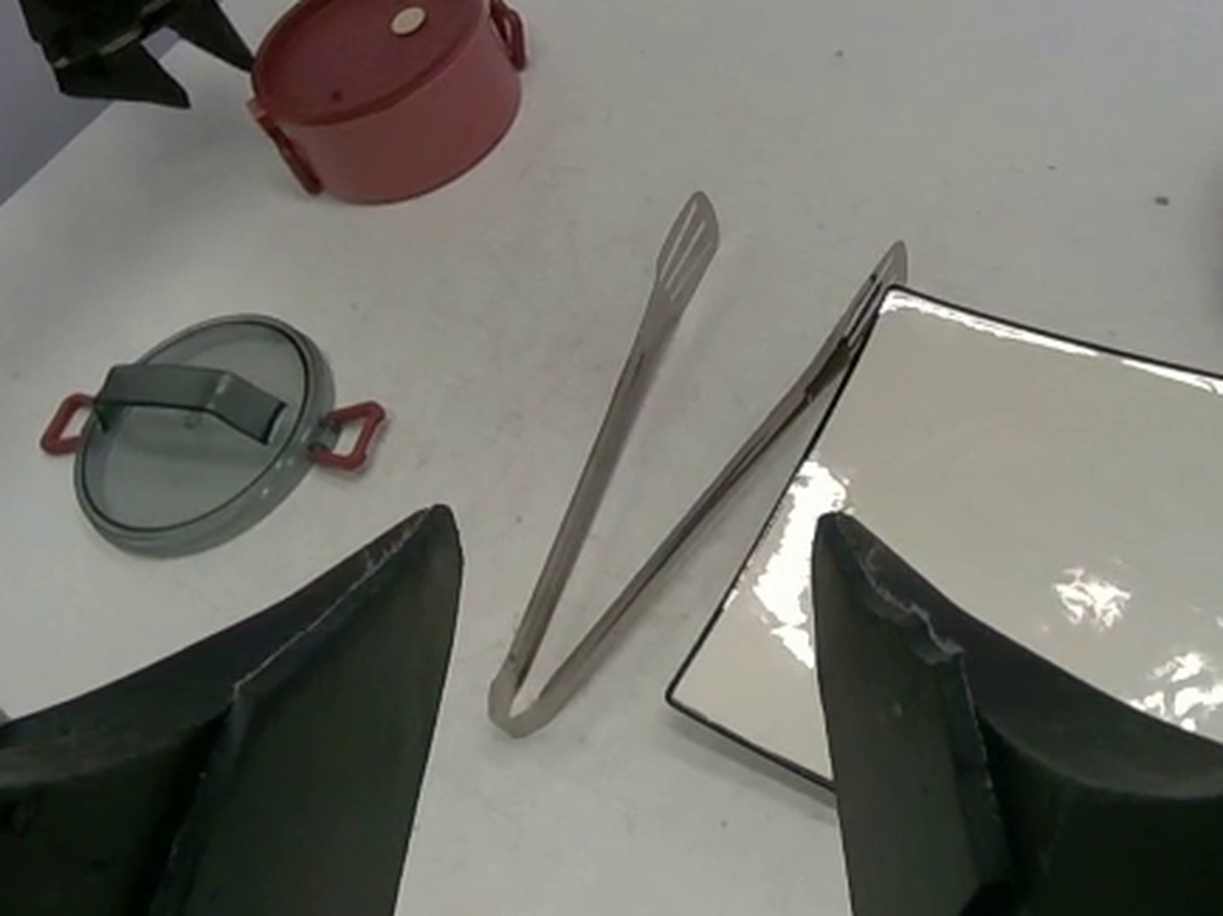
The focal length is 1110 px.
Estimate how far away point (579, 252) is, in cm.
59.7
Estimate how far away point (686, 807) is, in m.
0.418
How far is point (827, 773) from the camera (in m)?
0.394
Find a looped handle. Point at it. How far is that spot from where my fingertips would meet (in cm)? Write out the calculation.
Where the fingertips would meet: pixel (633, 537), depth: about 14.9 cm
Looped handle: pixel (370, 412), depth: about 55.7 cm
Forward = object depth - fingertip depth = 55.7 - 14.9 = 40.8 cm
Right of the fingertips: about -15.0 cm
Down from the fingertips: about -1.7 cm
Distance = sqrt(forward^2 + right^2 + down^2) = sqrt(40.8^2 + (-15.0)^2 + (-1.7)^2) = 43.5 cm
